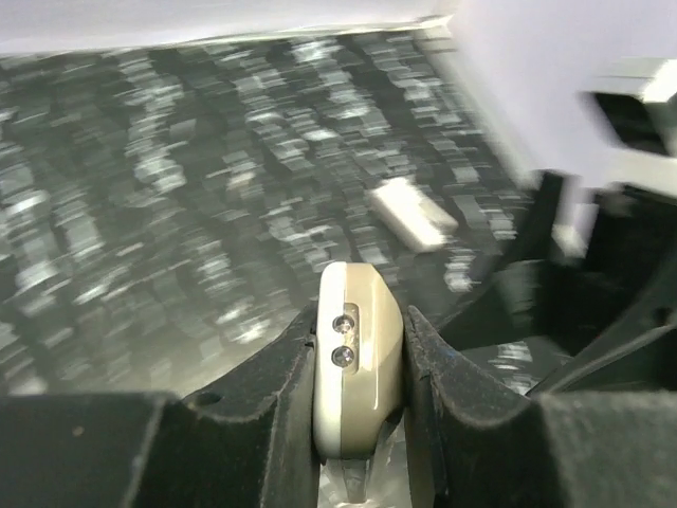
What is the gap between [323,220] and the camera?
579 mm

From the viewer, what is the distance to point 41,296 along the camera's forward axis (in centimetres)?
42.7

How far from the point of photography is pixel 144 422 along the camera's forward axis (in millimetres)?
35

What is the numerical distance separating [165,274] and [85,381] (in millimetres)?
121

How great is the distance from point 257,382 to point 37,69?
0.590 meters

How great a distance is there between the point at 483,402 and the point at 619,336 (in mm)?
141

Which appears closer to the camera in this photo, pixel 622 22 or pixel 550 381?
pixel 550 381

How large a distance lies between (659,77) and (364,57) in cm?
62.8

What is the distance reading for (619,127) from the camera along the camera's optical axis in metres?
0.217

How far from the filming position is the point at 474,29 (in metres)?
0.833

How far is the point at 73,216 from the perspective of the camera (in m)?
0.469

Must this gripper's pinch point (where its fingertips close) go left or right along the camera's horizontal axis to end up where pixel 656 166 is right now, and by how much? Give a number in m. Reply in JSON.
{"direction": "right", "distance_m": 0.145}

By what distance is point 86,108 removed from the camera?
528 mm

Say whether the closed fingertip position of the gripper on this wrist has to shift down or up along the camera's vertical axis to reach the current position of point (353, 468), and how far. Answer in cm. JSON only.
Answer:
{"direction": "down", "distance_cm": 3.1}

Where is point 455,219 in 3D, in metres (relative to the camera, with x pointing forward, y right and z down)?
(0.669, 0.174, -0.051)

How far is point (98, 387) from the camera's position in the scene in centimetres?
41.0

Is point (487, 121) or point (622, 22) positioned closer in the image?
point (622, 22)

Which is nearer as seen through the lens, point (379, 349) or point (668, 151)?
point (379, 349)

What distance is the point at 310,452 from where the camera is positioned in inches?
3.86

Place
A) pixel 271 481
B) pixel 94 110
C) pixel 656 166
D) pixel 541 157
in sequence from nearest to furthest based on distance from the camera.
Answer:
pixel 271 481
pixel 656 166
pixel 94 110
pixel 541 157

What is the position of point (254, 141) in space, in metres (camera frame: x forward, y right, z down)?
(0.595, -0.106, -0.144)

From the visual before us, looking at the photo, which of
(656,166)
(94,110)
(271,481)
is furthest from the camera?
(94,110)

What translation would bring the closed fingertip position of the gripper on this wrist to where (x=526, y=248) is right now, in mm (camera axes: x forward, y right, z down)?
(99, 96, -22)

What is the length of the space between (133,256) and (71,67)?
24.9 centimetres

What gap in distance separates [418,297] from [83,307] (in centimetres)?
36.8

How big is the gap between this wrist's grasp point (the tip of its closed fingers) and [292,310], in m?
0.368

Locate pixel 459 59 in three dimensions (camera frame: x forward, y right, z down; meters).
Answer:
(0.878, 0.237, -0.379)
